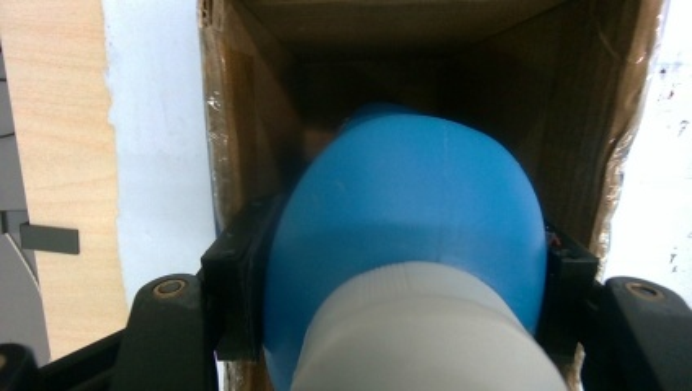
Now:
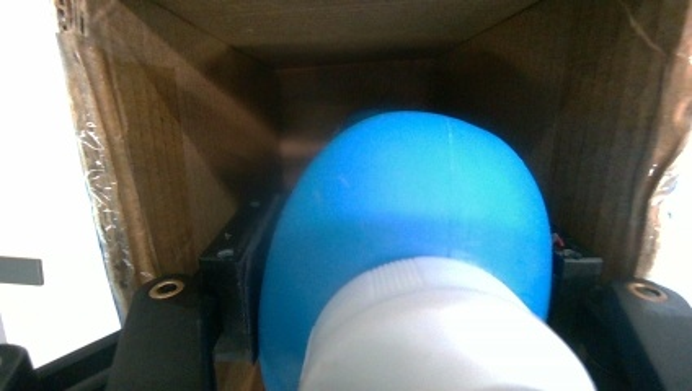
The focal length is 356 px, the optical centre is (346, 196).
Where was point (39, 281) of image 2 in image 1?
[76, 249]
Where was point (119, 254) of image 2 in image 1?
[223, 190]
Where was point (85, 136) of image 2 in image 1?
[212, 100]
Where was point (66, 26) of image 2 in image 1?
[206, 24]
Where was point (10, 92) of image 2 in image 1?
[62, 75]
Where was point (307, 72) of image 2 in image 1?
[332, 67]
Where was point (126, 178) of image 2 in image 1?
[232, 133]
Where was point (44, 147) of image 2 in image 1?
[89, 127]
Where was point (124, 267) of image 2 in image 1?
[225, 200]
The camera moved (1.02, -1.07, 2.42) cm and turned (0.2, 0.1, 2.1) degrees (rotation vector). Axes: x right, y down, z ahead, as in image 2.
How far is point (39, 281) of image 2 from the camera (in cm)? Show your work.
In image 1: (76, 249)
Lens distortion: small
Corrected for the turn = (76, 249) rotated by (-0.2, -0.1, -2.1) degrees = (77, 260)
Disparity in x = 77 - 39 = 38 px
Pixels from centre = 77 - 346 = -269 px
Depth = (focal length * move right - pixels from centre * move ahead) / disparity = (356 * 1.02 - (-269) * 2.42) / 38 = (363.12 - (-650.98)) / 38 = 1014.1 / 38 = 26.7 cm
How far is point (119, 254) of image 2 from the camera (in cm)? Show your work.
In image 1: (223, 190)
Lens distortion: small
Corrected for the turn = (223, 190) rotated by (-0.2, -0.1, -2.1) degrees = (222, 196)
Disparity in x = 222 - 119 = 103 px
Pixels from centre = 222 - 346 = -124 px
Depth = (focal length * move right - pixels from centre * move ahead) / disparity = (356 * 1.02 - (-124) * 2.42) / 103 = (363.12 - (-300.08)) / 103 = 663.2 / 103 = 6.4 cm
